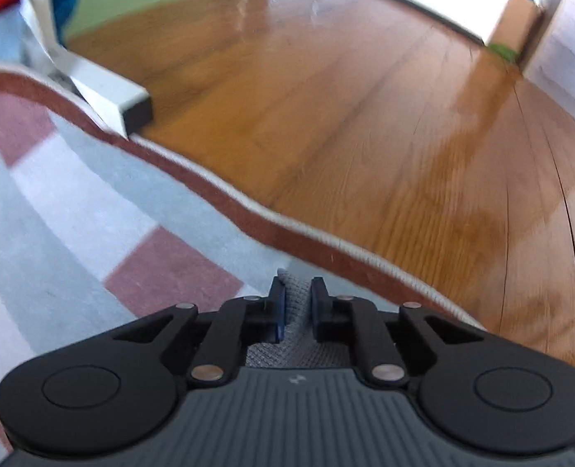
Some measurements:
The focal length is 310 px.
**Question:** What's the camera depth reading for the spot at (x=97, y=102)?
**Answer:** 21.3cm

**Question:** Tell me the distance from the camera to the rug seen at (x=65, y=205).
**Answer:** 18.8cm

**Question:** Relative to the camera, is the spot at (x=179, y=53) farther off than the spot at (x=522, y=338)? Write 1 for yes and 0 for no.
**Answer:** 1

